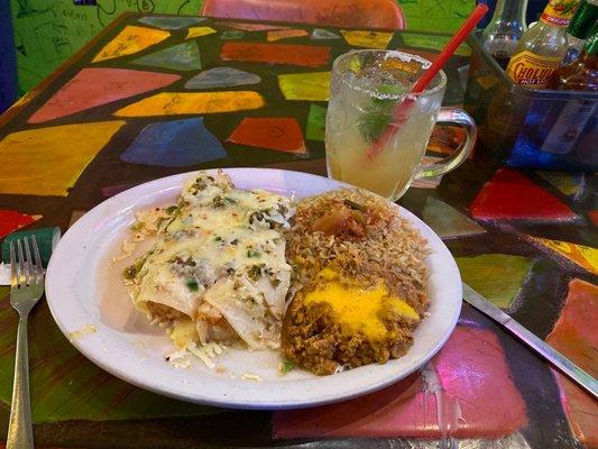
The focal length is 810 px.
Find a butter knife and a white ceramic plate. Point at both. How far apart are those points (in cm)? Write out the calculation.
Butter knife: at (532, 340), depth: about 58.8 cm
White ceramic plate: at (147, 344), depth: about 55.6 cm
Offset across the image: about 27.2 cm
Depth offset = 58.8 - 55.6 = 3.2 cm
Distance = sqrt(offset across the image^2 + depth offset^2) = sqrt(27.2^2 + 3.2^2) = 27.4 cm
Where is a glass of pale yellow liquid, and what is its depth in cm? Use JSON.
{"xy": [379, 115], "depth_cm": 69.2}
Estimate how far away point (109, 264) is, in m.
0.618
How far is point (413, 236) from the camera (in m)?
0.635
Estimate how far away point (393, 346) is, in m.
0.538
